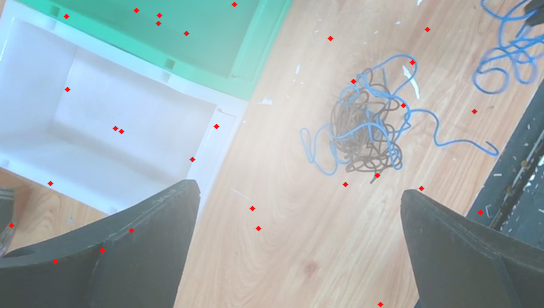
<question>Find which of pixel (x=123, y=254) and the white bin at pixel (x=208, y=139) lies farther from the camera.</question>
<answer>The white bin at pixel (x=208, y=139), by depth.</answer>
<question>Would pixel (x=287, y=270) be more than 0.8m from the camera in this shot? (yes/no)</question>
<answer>No</answer>
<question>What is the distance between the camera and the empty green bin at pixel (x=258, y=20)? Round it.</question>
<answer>Estimated at 0.28m.</answer>
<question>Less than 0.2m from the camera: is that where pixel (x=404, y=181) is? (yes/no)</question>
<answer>No</answer>
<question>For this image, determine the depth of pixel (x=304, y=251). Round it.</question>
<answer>Somewhere near 0.36m.</answer>
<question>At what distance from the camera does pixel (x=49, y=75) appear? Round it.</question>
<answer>It's roughly 0.33m from the lens.</answer>
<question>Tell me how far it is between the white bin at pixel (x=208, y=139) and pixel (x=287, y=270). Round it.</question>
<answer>Around 0.16m, point to point.</answer>
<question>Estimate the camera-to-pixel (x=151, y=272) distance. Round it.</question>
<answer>0.11m from the camera.</answer>
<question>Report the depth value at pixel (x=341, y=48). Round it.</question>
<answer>Roughly 0.32m.</answer>
